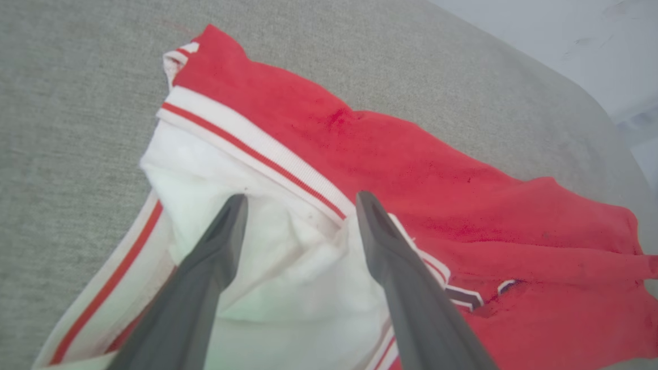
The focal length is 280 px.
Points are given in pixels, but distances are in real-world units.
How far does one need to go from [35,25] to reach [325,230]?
181 millimetres

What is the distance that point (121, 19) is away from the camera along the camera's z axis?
14.7 cm

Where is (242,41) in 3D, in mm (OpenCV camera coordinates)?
(-57, -95, 179)

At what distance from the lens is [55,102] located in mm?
117

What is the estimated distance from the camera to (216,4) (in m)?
0.183

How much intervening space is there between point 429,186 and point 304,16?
0.163 metres

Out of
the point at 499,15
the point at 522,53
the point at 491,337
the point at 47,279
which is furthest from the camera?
the point at 499,15

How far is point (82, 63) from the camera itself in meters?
0.128

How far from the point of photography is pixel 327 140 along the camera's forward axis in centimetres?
16.4

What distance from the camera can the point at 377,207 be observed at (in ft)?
0.317

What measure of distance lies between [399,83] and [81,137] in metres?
0.214

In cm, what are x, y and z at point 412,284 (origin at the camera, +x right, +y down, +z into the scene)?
(2.0, 2.5, 7.0)

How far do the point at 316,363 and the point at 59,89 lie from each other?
17.0 cm

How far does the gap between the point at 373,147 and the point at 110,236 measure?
141mm

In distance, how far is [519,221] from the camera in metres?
0.213

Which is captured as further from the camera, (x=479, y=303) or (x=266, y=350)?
(x=479, y=303)

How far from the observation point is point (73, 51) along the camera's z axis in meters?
0.129

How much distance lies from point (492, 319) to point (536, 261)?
54mm

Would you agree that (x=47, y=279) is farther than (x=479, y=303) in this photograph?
No

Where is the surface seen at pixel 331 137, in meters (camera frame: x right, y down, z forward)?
(0.001, -0.029, 0.165)

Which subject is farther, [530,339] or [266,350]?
[530,339]

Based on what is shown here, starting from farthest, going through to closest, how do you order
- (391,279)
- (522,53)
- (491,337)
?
(522,53) → (491,337) → (391,279)

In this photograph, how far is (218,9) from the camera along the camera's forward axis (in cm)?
18.2
